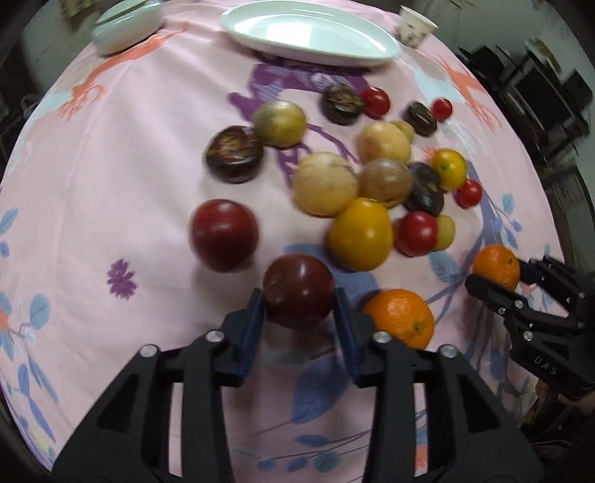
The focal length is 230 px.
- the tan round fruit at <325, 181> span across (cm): 3.9
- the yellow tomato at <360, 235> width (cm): 3.7
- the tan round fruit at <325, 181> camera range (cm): 12.5
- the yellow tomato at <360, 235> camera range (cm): 11.9
